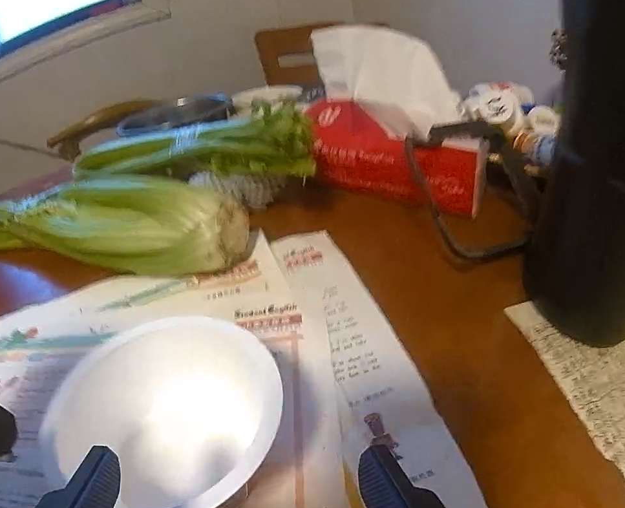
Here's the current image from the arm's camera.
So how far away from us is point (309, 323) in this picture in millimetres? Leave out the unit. 248
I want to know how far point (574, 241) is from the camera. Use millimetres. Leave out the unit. 214
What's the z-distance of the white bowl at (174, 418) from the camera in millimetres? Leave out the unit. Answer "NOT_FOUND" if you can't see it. 184
